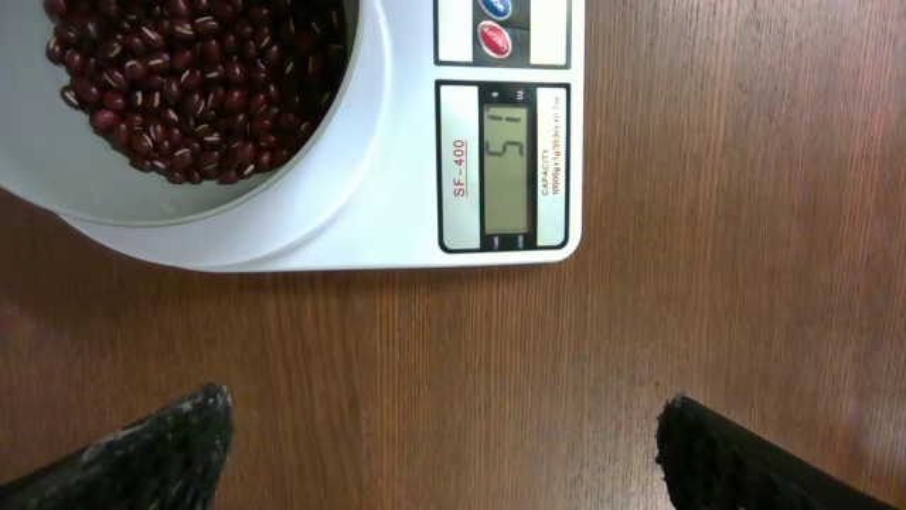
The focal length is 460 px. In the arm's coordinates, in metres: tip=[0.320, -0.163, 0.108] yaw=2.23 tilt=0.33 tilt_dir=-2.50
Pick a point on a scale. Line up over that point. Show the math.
Scale: at (432, 183)
Spot straight below the gripper: (450, 297)
Gap right in the picture ~ -0.008 m
Gap up in the picture ~ 0.052 m
Picture right, in the arm's axes = (cos(yaw), sin(yaw)) = (cos(2.23), sin(2.23)) = (-0.612, 0.790)
Picture up, in the arm's axes = (-sin(yaw), cos(yaw)) = (-0.790, -0.612)
Move = gap right * picture right + gap up * picture up = -0.008 * (-0.612, 0.790) + 0.052 * (-0.790, -0.612) = (-0.036, -0.038) m
Target = tip + move = (0.320, -0.163) + (-0.036, -0.038) = (0.284, -0.201) m
Length of the move = sqrt((-0.036)**2 + (-0.038)**2) = 0.052 m
Lined up before moving (within 0.02 m)? 0.052 >= 0.02, so no
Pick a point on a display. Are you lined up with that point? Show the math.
Display: at (504, 115)
Spot straight below the gripper: (450, 297)
Gap right in the picture ~ 0.021 m
Gap up in the picture ~ 0.080 m
Picture right, in the arm's axes = (cos(yaw), sin(yaw)) = (cos(2.23), sin(2.23)) = (-0.612, 0.790)
Picture up, in the arm's axes = (-sin(yaw), cos(yaw)) = (-0.790, -0.612)
Move = gap right * picture right + gap up * picture up = 0.021 * (-0.612, 0.790) + 0.080 * (-0.790, -0.612) = (-0.076, -0.032) m
Target = tip + move = (0.320, -0.163) + (-0.076, -0.032) = (0.244, -0.195) m
Length of the move = sqrt((-0.076)**2 + (-0.032)**2) = 0.082 m
Lined up (within 0.02 m)? 0.082 >= 0.02, so no
